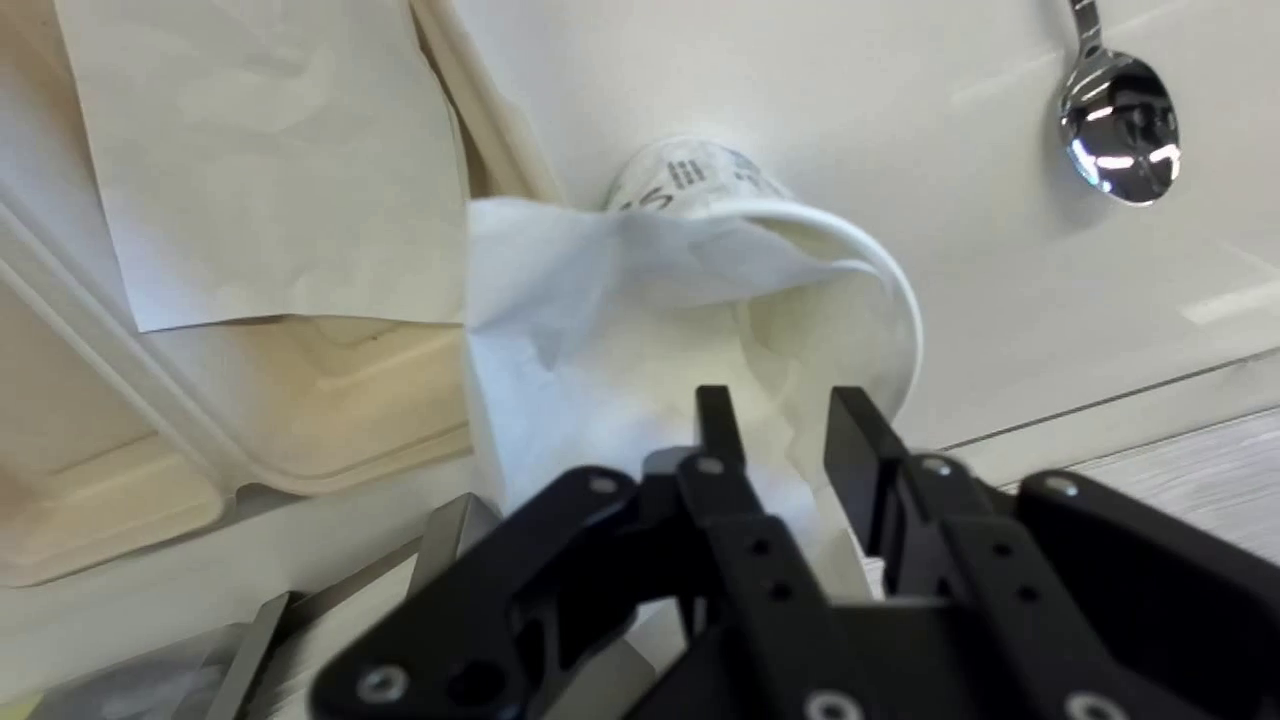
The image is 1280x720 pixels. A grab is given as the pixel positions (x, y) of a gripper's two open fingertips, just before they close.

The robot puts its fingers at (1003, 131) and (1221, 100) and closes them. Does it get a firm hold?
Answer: Yes

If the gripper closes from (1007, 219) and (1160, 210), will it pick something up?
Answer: No

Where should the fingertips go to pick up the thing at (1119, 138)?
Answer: [[1027, 135], [1191, 124]]

